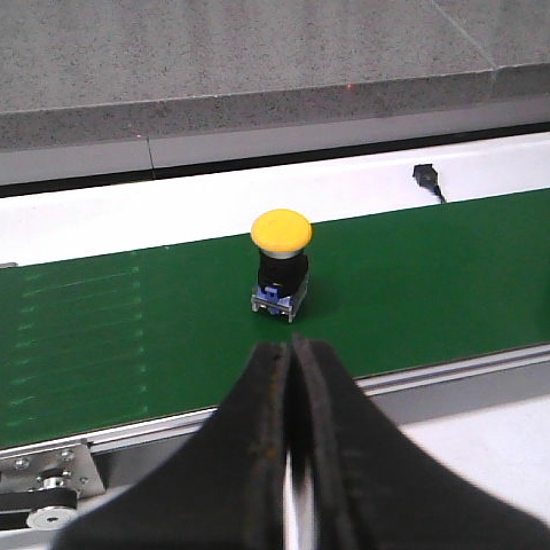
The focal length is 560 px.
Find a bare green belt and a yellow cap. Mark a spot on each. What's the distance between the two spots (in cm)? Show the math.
Bare green belt: pixel (61, 348), depth ~ 37.1 cm
Yellow cap: pixel (282, 229), depth ~ 34.1 cm
Gap across the image ~ 16.4 cm
Depth gap = 37.1 - 34.1 = 3.0 cm
Straight-line distance = sqrt(gap across the image**2 + depth gap**2) = sqrt(16.4**2 + 3.0**2) = 16.7 cm
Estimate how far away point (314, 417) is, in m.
0.087
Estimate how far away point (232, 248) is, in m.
0.438
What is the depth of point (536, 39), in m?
0.650
